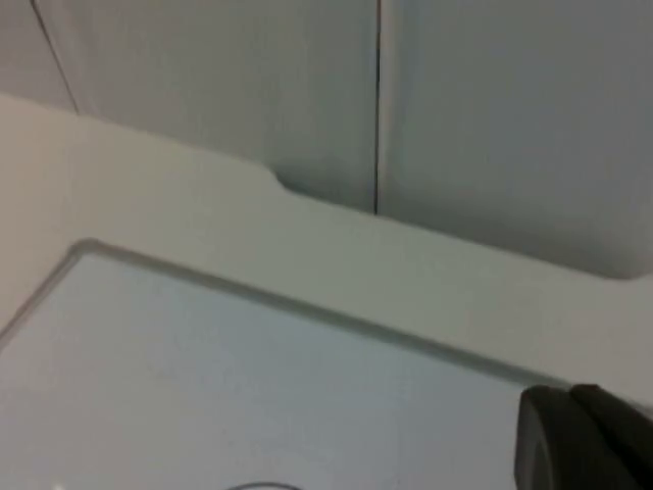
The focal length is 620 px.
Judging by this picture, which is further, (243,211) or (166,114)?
(166,114)

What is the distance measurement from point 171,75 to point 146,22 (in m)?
0.057

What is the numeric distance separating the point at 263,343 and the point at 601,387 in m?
0.272

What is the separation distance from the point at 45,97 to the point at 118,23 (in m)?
0.199

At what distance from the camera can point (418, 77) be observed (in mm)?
525

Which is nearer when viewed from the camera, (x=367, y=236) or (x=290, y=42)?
(x=290, y=42)

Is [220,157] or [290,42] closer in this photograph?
[290,42]

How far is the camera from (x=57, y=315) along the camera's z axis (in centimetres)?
56.3

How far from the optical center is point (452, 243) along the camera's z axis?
0.591m

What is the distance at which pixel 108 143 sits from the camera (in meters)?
0.716

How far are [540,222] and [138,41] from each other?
0.433m

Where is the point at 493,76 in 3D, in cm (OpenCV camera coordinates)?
(13.3, -14.8, 49.7)

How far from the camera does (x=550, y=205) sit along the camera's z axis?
573 millimetres

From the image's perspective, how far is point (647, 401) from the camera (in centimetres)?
47.7

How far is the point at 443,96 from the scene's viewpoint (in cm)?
53.0

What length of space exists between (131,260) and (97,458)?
0.197 m

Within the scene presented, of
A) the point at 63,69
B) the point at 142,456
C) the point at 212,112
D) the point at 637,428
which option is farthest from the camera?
the point at 63,69

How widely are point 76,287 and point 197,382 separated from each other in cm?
16.5

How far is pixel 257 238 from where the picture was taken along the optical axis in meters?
0.610

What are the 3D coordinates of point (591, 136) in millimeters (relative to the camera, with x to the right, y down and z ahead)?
(213, -102, 503)

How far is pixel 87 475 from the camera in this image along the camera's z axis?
1.530 ft

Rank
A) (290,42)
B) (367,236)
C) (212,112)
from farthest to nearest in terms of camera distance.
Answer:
(212,112), (367,236), (290,42)

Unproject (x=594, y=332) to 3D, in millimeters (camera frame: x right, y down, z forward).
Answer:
(223, 58, 521)
